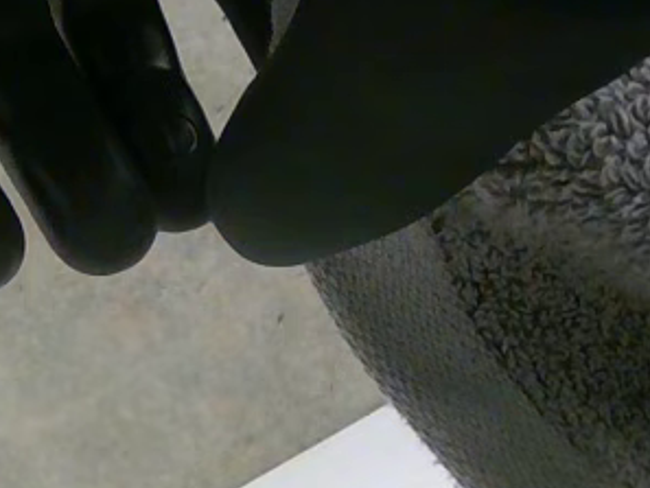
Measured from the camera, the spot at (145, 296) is 0.640 metres away.
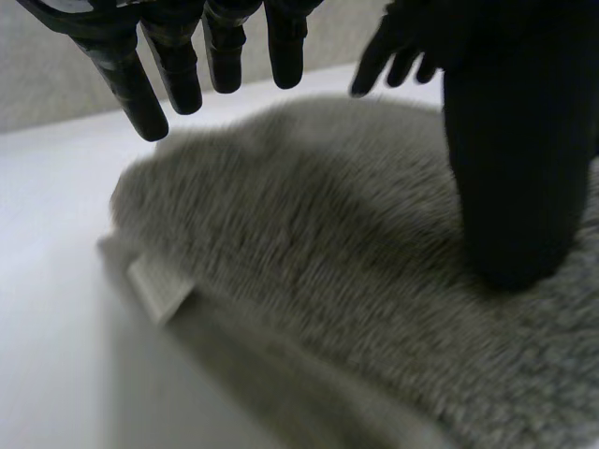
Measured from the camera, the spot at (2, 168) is 0.469 metres away.
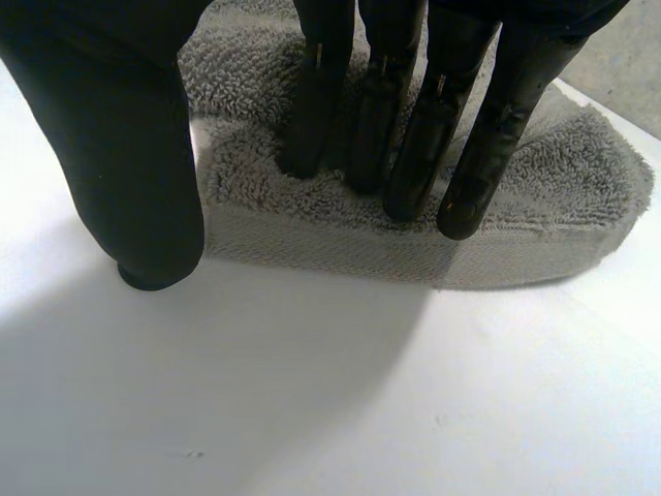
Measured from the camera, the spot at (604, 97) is 0.574 metres away.
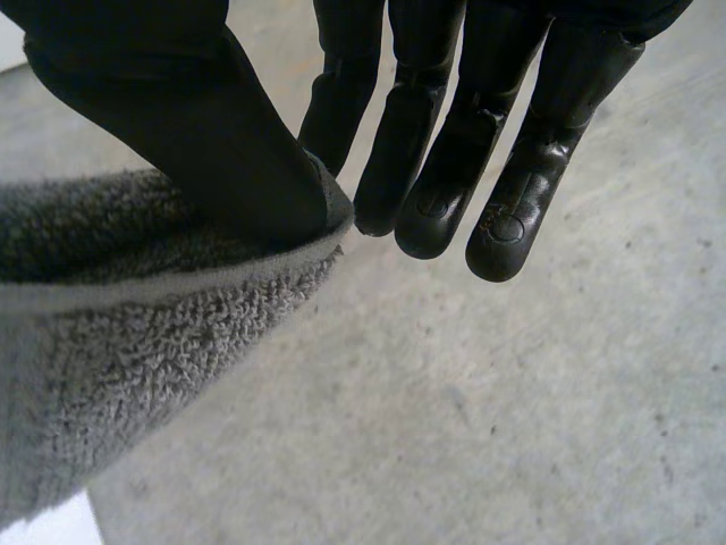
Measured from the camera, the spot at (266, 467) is 0.678 metres away.
